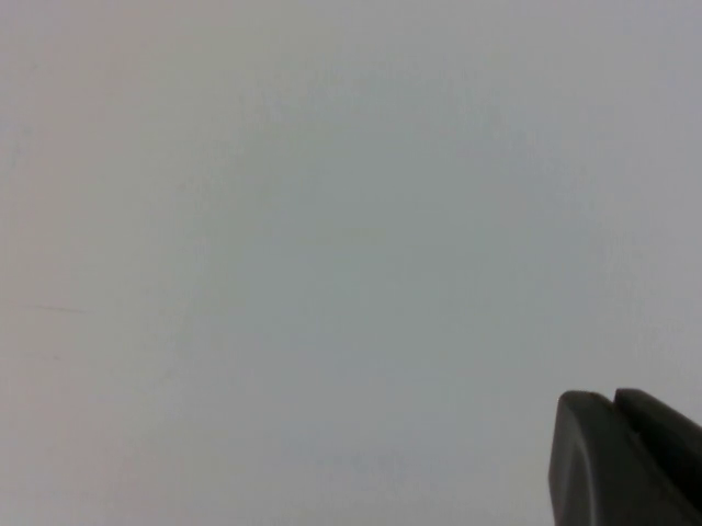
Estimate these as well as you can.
Query: camera to pixel (699, 48) longer than camera to pixel (658, 422)?
1. No
2. Yes
Result: 2. Yes
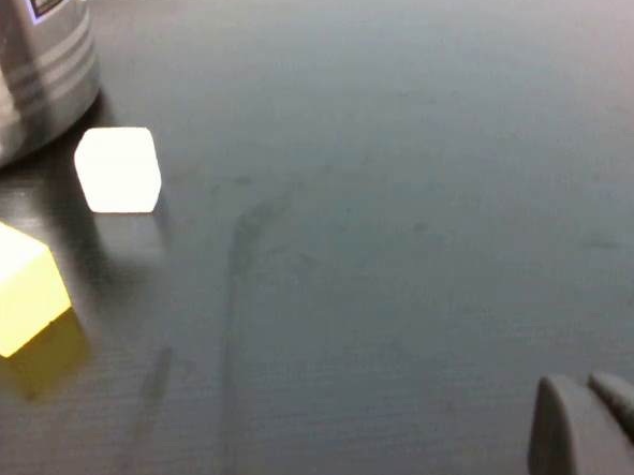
Query: camera to pixel (127, 103) longer than camera to pixel (145, 204)?
1. Yes
2. No
Result: 1. Yes
